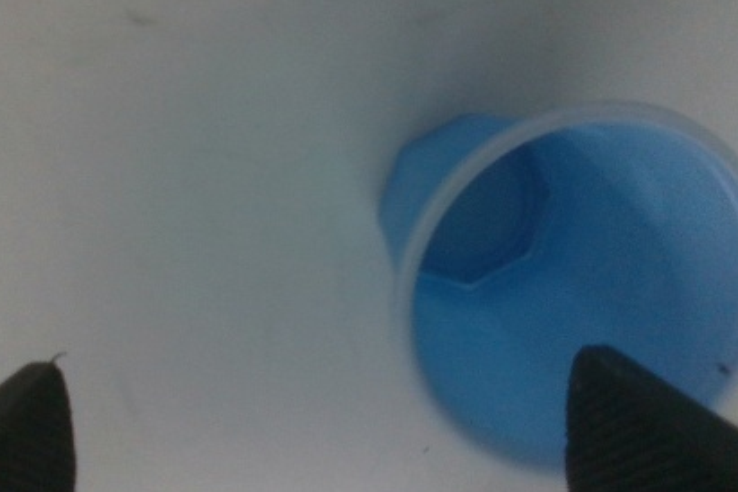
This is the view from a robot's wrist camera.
Robot, is the cup near (582, 286) under 70mm from your finger tips? (yes/no)
no
